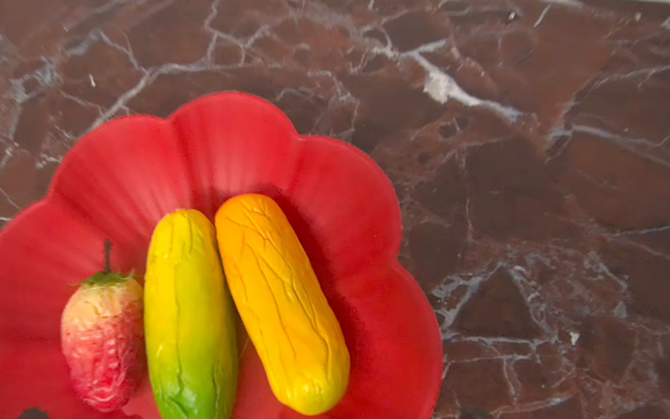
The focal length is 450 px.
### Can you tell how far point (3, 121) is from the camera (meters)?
Point (3, 121) lies at roughly 0.33m from the camera.

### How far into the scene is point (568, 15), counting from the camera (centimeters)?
The camera is separated from point (568, 15) by 36cm.

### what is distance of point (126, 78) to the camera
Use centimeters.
The range from the camera to point (126, 78) is 35cm.

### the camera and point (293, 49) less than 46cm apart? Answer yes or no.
yes

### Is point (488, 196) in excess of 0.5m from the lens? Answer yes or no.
no

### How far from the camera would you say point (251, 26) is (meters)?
Point (251, 26) has a depth from the camera of 0.36m.

